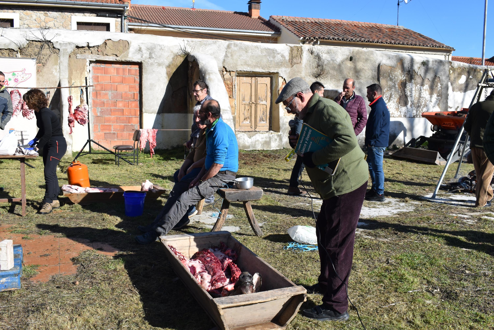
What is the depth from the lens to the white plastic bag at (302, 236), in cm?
472.3
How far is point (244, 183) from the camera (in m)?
4.84
